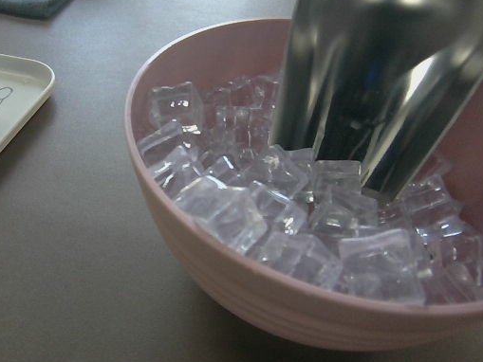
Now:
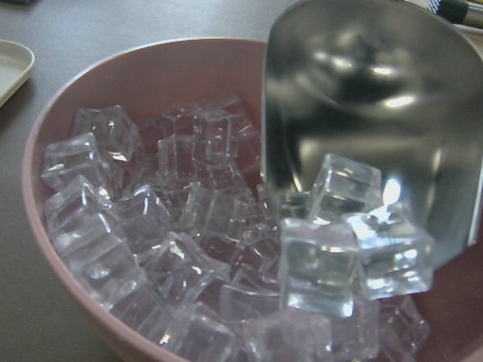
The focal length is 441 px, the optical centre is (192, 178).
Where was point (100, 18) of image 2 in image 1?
[120, 30]
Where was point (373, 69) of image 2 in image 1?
moved
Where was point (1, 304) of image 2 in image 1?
[23, 345]
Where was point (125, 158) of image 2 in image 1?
moved
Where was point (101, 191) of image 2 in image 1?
moved
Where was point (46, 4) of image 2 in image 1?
[65, 17]
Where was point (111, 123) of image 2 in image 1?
moved
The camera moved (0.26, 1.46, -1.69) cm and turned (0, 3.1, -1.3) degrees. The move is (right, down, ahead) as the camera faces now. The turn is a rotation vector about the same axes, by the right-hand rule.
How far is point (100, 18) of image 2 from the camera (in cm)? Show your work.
In image 1: (120, 30)
Lens distortion: small
Without the rotation = (120, 30) rotated by (0, -3.1, 1.3) degrees = (99, 27)
Shift in y = 27 - 18 = 9 px, too small to triangulate
Depth ≈ 46.7 cm
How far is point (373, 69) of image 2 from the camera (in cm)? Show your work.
In image 1: it moved, so can't triangulate
Depth ≈ 21.2 cm
